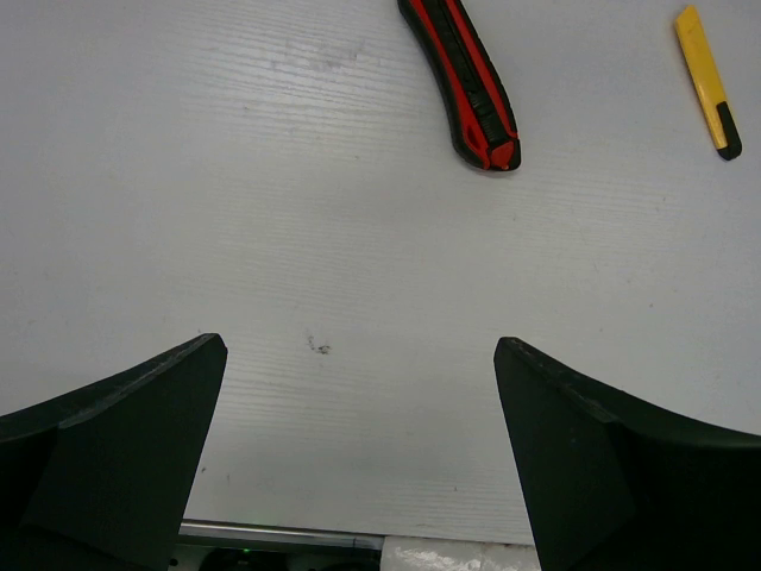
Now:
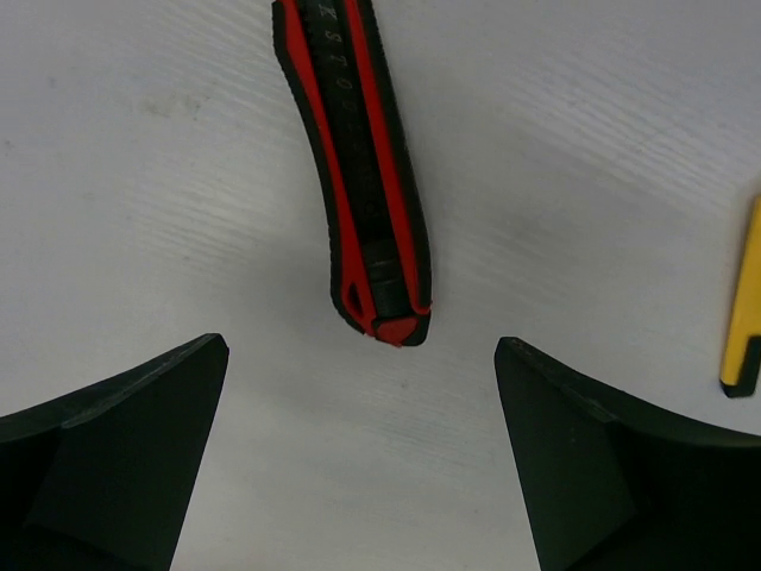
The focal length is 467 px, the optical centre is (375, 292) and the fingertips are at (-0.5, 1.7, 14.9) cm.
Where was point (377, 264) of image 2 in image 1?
[480, 104]
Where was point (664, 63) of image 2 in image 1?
out of view
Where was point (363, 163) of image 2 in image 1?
[456, 54]
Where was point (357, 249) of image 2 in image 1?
[465, 99]
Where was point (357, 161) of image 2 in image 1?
[453, 53]
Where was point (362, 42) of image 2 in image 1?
out of view
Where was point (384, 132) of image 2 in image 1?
[465, 29]
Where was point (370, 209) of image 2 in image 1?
[467, 75]
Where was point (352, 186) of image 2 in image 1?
[454, 65]
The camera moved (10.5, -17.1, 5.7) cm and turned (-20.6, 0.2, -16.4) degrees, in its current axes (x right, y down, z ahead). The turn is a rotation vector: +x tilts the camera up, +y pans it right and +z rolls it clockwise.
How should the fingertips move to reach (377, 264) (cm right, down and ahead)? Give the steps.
Same point in image 1: (480, 104)
Lens distortion: small
Corrected for the turn = (480, 104) rotated by (20.6, -0.2, 16.4) degrees = (591, -81)
Shift in y = -81 - 264 = -345 px
Pixels from centre = -81 - 292 = -373 px
Depth = (focal length · move down - pixels from centre · move ahead) / shift = (467 · (-17.1) - (-373) · 5.7) / (-345) = (-7985.7 - (-2126.1)) / (-345) = -5859.6 / (-345) = 17.0 cm
Right of the camera = (x - centre x) · depth / focal length = (377 - 375) · 17.0 / 467 = 0.1 cm
Down from the camera = (y - centre y) · depth / focal length = (264 - 292) · 17.0 / 467 = -1.0 cm
Offset = (right, down, depth) - fingertips = (0.1, -1.0, 17.0) - (-0.5, 1.7, 14.9) = (0.6, -2.7, 2.1) cm
Between the fingers? no
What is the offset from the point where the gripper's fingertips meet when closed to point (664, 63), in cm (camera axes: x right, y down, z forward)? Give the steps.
Same point in image 1: out of view, so can't triangulate
Depth ≈ 15.0 cm
Right of the camera ≈ 9.4 cm
Down from the camera ≈ -7.5 cm
Offset = (right, down, depth) - fingertips = (9.4, -7.5, 15.0) - (-0.5, 1.7, 14.9) = (9.9, -9.2, 0.1) cm
Between the fingers? no
